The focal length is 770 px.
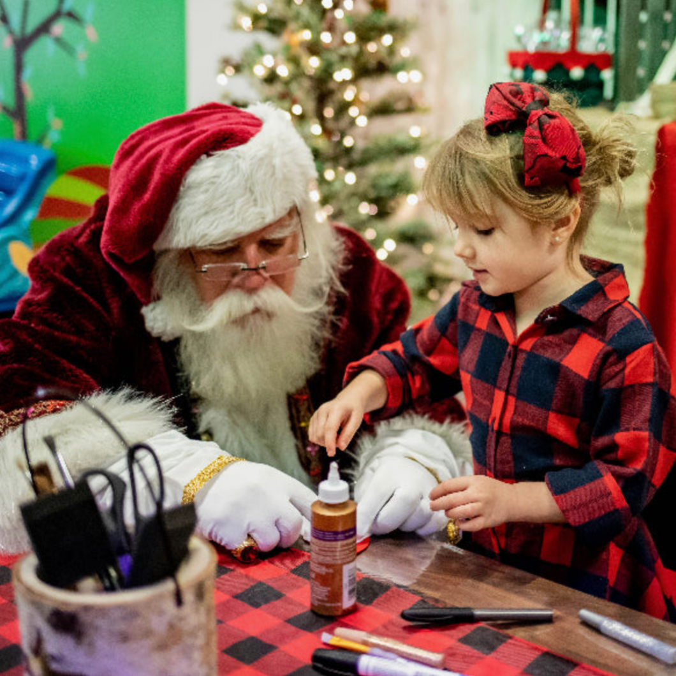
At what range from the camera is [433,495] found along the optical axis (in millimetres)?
1015

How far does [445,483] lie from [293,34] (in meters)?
2.64

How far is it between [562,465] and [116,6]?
318 centimetres

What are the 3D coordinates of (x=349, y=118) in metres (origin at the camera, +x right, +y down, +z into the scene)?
(0.05, -0.95, 3.34)

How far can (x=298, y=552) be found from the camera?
3.52 feet

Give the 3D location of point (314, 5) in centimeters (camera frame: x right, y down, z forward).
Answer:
(-9, -134, 309)

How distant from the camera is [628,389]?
104 centimetres

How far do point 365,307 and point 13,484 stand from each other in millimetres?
862

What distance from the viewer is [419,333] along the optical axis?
1.43 m

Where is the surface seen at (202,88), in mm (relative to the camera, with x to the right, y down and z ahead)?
(-679, -1247, 3844)

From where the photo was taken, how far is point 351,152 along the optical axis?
3.38 m

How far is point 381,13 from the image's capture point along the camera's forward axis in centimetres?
315

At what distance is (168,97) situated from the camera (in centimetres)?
370

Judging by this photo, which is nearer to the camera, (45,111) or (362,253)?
(362,253)

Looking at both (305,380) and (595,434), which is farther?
(305,380)

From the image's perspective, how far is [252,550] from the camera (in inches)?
41.0

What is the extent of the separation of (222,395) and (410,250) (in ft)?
8.57

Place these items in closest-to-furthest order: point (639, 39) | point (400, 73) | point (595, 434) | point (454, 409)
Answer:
point (595, 434) → point (454, 409) → point (639, 39) → point (400, 73)

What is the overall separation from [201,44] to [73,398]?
139 inches

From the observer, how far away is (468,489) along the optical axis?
1.00 meters

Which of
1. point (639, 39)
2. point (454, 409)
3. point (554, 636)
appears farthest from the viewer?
point (639, 39)

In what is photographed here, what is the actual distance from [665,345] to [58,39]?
3011 mm

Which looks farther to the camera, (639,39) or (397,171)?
(397,171)
